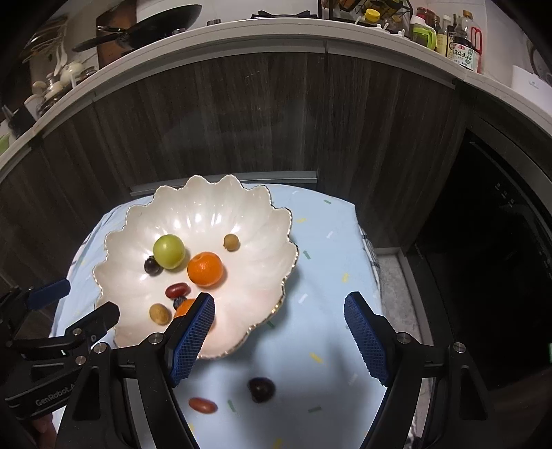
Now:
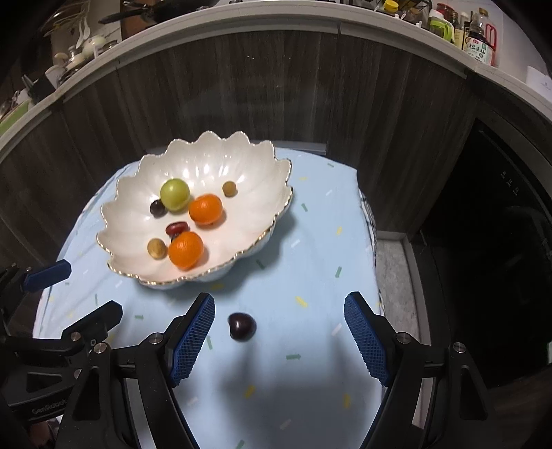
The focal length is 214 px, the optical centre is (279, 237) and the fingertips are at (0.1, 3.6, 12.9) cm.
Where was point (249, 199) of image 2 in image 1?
[249, 252]
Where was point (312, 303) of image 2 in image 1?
[325, 356]
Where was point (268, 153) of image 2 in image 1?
[264, 200]
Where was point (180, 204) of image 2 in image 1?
[176, 263]
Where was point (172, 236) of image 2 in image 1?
[174, 300]
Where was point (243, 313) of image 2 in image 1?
[261, 378]
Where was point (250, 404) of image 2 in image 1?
out of view
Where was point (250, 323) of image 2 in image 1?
[270, 387]
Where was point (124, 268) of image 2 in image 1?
[128, 339]
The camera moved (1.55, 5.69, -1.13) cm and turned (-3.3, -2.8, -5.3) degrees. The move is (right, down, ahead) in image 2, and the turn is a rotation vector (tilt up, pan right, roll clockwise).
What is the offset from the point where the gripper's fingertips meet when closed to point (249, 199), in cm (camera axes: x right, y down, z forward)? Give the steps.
Match in image 1: (249, 252)
Lens distortion: small
Without the rotation = (249, 252) rotated by (3.3, 2.8, 5.3) degrees = (259, 237)
Parallax in y = 237 - 199 = 38 px
Pixels from centre = 237 - 237 = 0 px
Depth = (focal length * move down - pixels from centre * move ahead) / parallax = (214 * 5.69 - 0 * (-1.13)) / 38 = (1217.66 - 0) / 38 = 1217.66 / 38 = 32.0 cm
Right of the camera = (x - centre x) * depth / focal length = (249 - 279) * 32.0 / 214 = -4.5 cm
Down from the camera = (y - centre y) * depth / focal length = (199 - 237) * 32.0 / 214 = -5.7 cm
From the fingertips = (right, down, depth) - fingertips = (-4.5, -5.7, 32.0) - (0.1, 3.6, 12.9) = (-4.6, -9.3, 19.1) cm
Would closing now pinch that exact spot? no
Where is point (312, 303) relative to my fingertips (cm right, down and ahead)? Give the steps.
Match in image 1: (325, 356)
Lens distortion: too large to triangulate
Depth ~ 22.5 cm
Right of the camera ~ 3.6 cm
Down from the camera ~ 7.2 cm
From the fingertips = (right, down, depth) - fingertips = (3.6, 7.2, 22.5) - (0.1, 3.6, 12.9) = (3.5, 3.6, 9.6) cm
Would closing now pinch that exact spot? no
